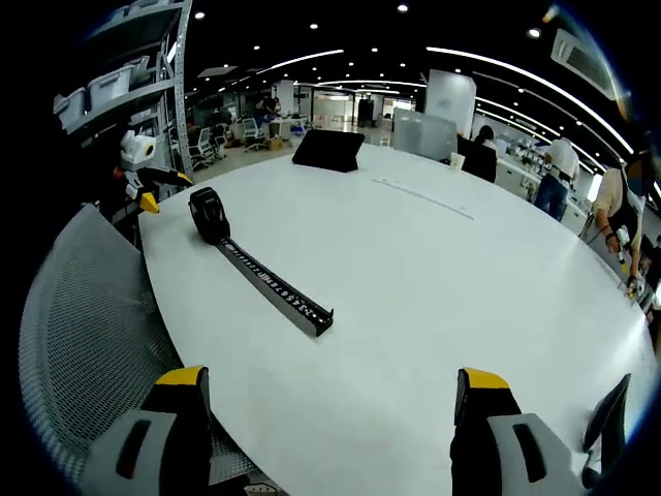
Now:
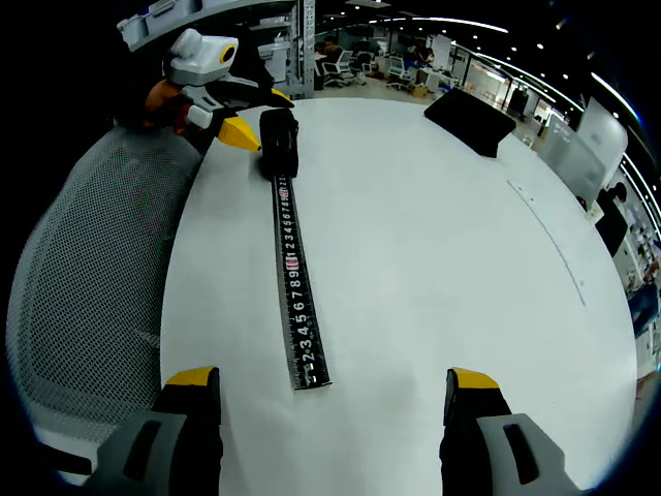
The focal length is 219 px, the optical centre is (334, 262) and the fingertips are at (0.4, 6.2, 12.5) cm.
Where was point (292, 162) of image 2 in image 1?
[226, 229]
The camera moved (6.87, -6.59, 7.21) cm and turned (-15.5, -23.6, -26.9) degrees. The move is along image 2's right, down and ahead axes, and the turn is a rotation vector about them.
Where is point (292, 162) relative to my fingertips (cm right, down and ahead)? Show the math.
In image 1: (226, 229)
Lens distortion: too large to triangulate
Depth by eye ~ 25.0 cm
Right of the camera ~ -5.2 cm
Down from the camera ~ -12.4 cm
Offset = (right, down, depth) - fingertips = (-5.2, -12.4, 25.0) - (0.4, 6.2, 12.5) = (-5.6, -18.6, 12.5) cm
Between the fingers? no
